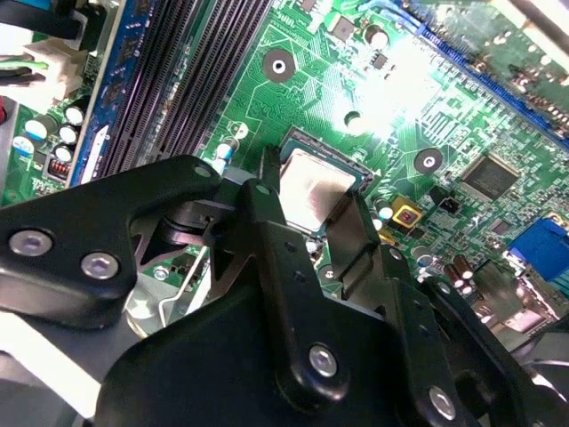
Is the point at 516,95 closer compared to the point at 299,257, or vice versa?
the point at 299,257

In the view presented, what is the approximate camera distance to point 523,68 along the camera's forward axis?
0.08m

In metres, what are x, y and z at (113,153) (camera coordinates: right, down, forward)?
(-0.069, -0.023, 0.141)

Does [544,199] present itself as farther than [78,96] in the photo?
Yes

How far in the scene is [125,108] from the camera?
131 millimetres

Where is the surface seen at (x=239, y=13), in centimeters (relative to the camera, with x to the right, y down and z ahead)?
(-1.5, -6.6, 11.7)

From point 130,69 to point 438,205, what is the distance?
0.438 ft

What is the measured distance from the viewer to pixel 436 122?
14.2cm

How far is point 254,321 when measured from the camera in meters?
0.07

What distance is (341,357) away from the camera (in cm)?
6.6

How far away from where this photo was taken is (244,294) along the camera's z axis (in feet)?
0.25

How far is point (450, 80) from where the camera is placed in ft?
0.44

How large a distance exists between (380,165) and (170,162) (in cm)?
9.0

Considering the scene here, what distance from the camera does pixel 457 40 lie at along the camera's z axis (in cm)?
10.1

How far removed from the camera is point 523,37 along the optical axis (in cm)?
6.3

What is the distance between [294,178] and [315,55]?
1.91 inches

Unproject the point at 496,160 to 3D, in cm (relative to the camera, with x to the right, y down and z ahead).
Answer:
(9.2, -2.2, 15.1)

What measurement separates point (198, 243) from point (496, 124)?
12.7 cm

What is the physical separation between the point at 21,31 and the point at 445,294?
6.87 inches

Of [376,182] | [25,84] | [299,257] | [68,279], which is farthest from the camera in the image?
[376,182]

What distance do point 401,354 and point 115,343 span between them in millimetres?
59

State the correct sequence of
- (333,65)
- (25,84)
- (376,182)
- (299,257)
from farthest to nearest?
(376,182) → (333,65) → (25,84) → (299,257)

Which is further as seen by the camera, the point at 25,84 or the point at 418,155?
the point at 418,155
